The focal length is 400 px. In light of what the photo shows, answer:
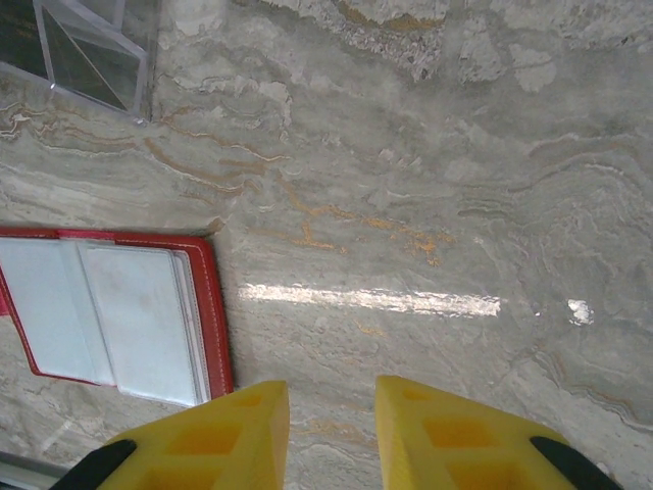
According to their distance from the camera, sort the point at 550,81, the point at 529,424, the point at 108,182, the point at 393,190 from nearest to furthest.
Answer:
the point at 529,424, the point at 550,81, the point at 393,190, the point at 108,182

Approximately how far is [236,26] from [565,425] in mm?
211

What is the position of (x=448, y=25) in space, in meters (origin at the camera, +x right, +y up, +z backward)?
(0.040, 0.073, -0.131)

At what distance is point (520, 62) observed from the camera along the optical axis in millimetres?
128

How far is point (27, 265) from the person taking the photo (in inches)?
9.04

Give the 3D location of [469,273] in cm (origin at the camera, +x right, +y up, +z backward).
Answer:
(5.6, -1.1, -15.8)

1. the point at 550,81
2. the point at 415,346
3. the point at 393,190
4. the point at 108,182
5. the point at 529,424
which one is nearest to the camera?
the point at 529,424

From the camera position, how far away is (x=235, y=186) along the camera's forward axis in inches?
6.97

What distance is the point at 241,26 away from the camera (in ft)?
0.497

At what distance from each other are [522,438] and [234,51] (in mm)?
157

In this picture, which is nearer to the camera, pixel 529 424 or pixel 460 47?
pixel 529 424

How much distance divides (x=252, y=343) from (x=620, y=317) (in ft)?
0.528

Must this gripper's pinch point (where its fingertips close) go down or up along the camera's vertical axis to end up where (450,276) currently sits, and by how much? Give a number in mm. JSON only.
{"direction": "up", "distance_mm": 23}

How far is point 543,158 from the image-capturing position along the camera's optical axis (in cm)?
13.6

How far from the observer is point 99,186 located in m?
0.201

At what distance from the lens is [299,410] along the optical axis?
213 mm

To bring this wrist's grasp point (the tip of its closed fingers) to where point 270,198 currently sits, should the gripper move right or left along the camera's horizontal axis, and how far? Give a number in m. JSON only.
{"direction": "left", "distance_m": 0.026}

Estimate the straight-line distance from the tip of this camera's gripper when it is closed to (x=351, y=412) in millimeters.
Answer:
120

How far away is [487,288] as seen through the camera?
15.7cm

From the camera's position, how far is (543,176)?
0.451 ft

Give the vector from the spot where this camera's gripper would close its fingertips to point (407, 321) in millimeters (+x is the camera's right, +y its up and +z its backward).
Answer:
(34, 3, -80)

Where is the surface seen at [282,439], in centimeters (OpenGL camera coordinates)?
(-1.0, -4.1, -8.4)

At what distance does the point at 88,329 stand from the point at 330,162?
0.584ft

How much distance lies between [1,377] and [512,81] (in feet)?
1.245

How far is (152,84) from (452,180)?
133 mm

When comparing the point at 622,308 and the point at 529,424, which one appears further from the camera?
the point at 622,308

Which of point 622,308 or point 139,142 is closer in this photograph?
point 622,308
